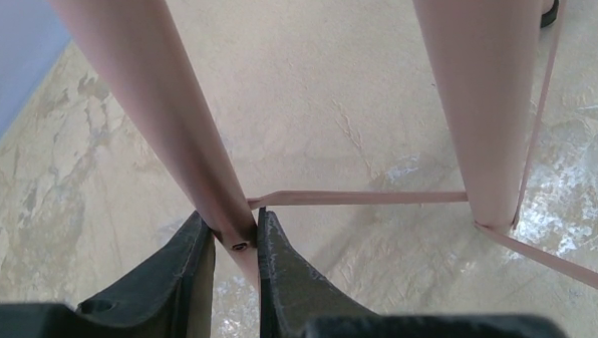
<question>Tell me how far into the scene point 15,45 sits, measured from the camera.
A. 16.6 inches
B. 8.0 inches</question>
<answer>A</answer>
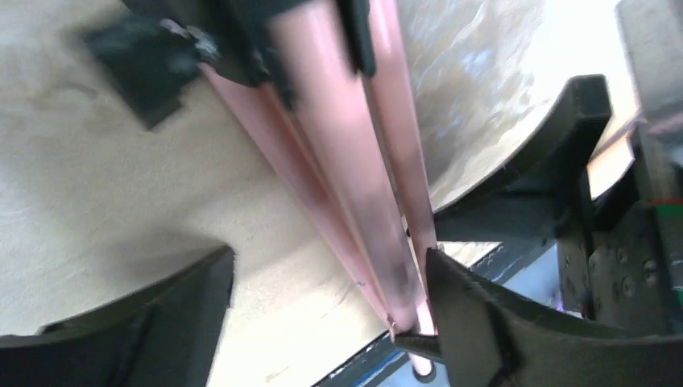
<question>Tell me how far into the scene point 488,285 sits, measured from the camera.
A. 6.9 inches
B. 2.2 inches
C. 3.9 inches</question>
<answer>C</answer>
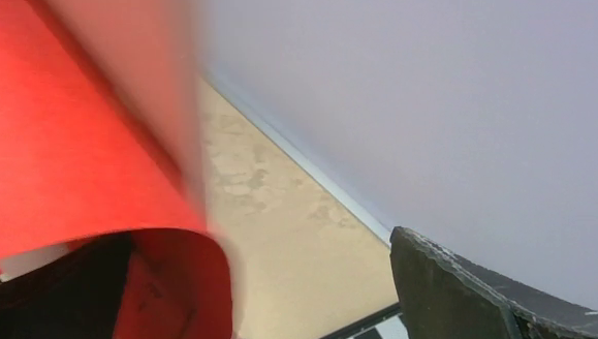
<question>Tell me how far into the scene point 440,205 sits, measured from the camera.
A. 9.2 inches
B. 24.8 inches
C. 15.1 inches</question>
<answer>B</answer>
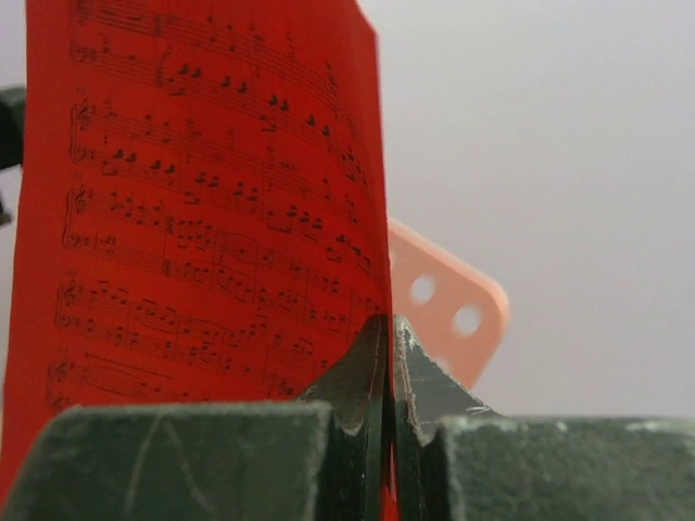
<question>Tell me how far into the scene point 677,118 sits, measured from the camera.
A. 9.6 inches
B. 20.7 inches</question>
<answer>B</answer>
